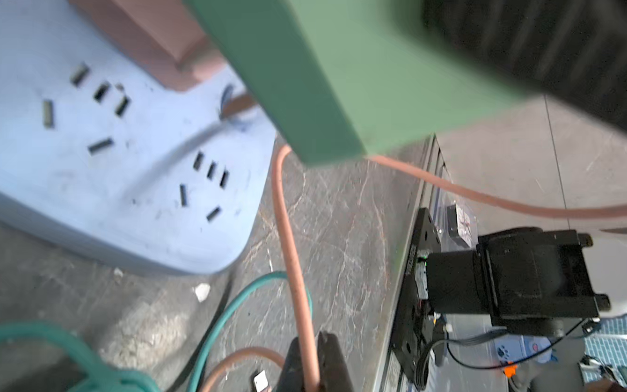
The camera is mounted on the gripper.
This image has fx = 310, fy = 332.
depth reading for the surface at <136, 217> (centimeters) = 9.3
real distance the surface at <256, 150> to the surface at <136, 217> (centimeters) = 5.8
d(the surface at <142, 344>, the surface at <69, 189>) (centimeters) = 6.4
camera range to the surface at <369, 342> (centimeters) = 25.6
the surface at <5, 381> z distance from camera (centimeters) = 8.8
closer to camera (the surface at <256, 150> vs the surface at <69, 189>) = surface at <69, 189>
